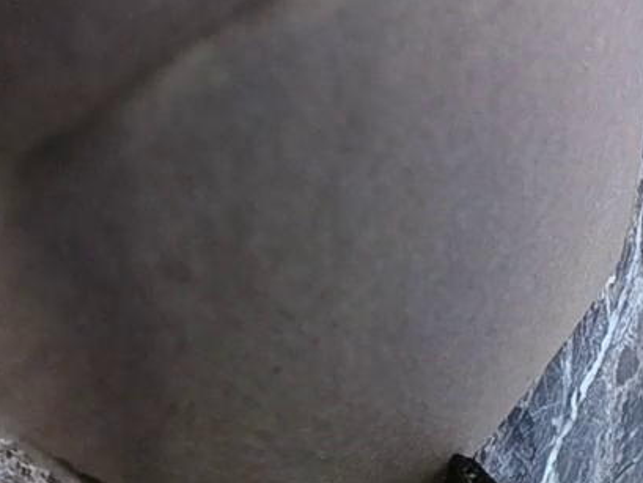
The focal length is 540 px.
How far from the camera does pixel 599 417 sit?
19.0cm

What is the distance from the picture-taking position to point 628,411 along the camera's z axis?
0.198m

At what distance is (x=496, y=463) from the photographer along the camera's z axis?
0.549 feet

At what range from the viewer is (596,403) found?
189mm

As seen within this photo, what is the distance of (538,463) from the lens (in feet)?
0.577

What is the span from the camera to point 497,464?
16.8 centimetres

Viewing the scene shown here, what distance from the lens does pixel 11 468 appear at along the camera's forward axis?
110mm

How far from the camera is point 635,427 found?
0.201 m

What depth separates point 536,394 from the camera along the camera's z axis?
0.574 ft
